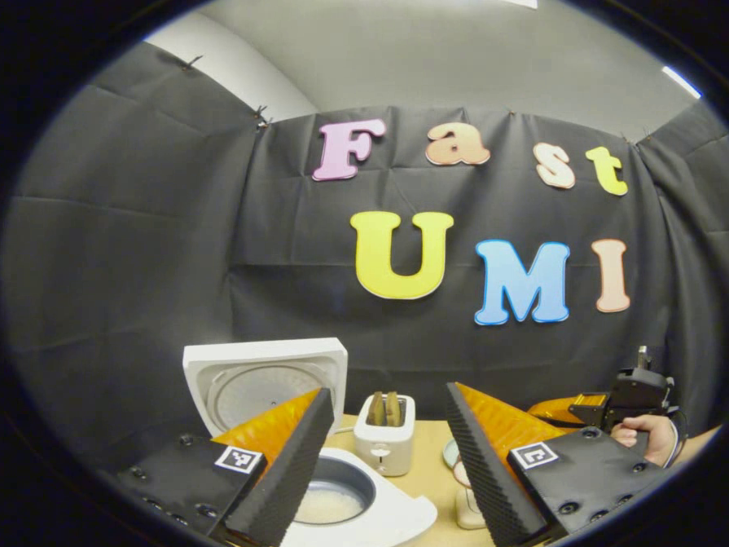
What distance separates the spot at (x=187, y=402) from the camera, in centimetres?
Approximately 65.2 centimetres

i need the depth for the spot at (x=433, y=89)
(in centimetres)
Approximately 174.1 centimetres

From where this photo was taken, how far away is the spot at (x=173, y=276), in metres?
Approximately 0.695 metres

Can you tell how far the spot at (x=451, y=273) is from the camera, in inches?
Approximately 31.4 inches

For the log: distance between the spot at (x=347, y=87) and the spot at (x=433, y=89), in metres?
Approximately 0.818 metres

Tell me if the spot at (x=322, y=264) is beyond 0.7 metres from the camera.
Yes

